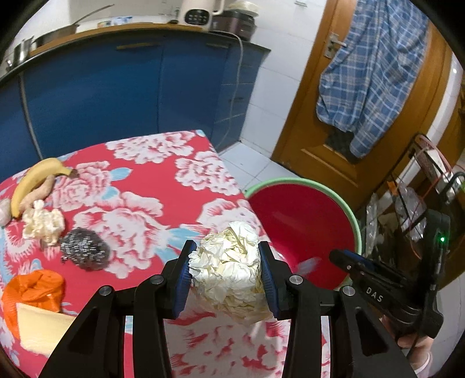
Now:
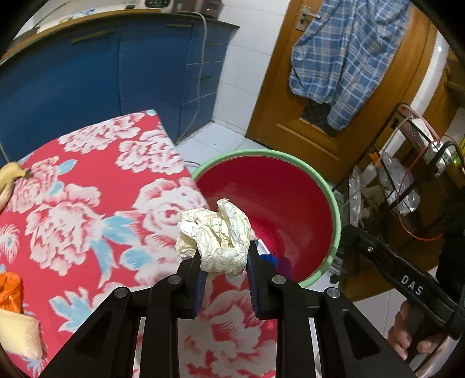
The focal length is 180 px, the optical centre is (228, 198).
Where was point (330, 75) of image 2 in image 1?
[355, 104]
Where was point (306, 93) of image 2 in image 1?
[331, 120]
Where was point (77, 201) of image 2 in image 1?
[136, 209]
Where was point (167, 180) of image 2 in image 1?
[226, 201]
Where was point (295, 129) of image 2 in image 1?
[318, 155]
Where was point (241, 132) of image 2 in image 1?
[266, 154]
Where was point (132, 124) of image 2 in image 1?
[185, 142]
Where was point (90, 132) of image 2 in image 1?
[142, 143]
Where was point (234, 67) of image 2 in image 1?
[264, 90]
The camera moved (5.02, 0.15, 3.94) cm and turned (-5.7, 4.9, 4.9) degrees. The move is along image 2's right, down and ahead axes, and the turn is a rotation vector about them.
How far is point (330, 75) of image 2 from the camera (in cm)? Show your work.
Match in image 1: (355, 104)
Lens distortion: too large to triangulate
Depth by eye ~ 63.6 cm
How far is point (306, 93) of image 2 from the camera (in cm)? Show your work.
Match in image 1: (331, 120)
Lens distortion: too large to triangulate
Depth by eye ~ 81.3 cm
